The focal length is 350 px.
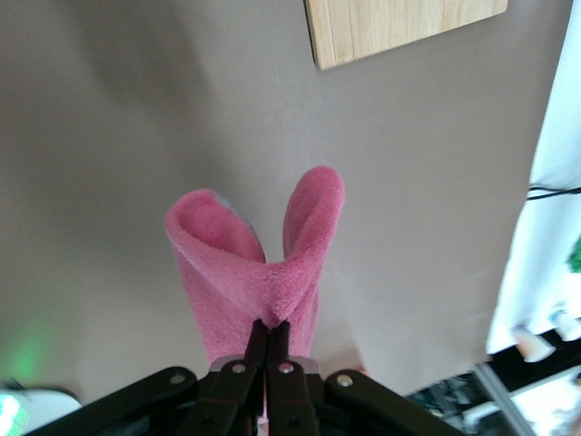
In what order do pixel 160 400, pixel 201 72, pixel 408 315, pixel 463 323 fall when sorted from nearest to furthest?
pixel 160 400 → pixel 201 72 → pixel 408 315 → pixel 463 323

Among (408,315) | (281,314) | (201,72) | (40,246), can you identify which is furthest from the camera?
(408,315)

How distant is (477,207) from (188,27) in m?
0.552

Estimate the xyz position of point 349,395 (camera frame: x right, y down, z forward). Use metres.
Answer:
(0.017, 0.052, 0.104)

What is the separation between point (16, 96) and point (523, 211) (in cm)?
80.2

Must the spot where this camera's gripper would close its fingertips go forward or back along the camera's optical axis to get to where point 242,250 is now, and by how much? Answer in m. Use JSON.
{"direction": "forward", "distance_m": 0.045}

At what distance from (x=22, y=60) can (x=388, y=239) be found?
0.543 meters

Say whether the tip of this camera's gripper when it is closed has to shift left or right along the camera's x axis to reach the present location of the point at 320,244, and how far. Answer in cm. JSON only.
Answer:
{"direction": "right", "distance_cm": 2.2}

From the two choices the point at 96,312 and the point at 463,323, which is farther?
the point at 463,323

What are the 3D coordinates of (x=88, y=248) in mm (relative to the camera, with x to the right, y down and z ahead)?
(-273, 35, 465)

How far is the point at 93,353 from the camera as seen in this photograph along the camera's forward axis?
0.587m

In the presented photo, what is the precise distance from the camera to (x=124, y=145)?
1.316 ft

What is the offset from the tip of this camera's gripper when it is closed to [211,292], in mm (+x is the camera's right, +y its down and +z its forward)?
(-29, -28, 6)

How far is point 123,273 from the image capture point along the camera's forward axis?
1.656 ft

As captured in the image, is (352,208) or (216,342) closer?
(216,342)

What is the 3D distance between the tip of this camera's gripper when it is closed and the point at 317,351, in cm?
65.7

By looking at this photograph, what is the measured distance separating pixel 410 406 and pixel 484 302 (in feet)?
2.916

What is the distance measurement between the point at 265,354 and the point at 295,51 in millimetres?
350

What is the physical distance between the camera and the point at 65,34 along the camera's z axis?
32.5 cm

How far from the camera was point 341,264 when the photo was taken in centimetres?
62.4

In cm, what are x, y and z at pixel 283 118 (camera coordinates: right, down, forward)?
(-1.2, -12.7, 43.2)

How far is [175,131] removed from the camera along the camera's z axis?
1.330ft

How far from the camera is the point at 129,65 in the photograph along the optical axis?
35.5 centimetres

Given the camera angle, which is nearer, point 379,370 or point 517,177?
point 517,177

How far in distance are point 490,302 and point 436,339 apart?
0.537 ft

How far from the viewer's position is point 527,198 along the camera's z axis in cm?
66.1

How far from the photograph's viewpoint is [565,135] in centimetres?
58.7
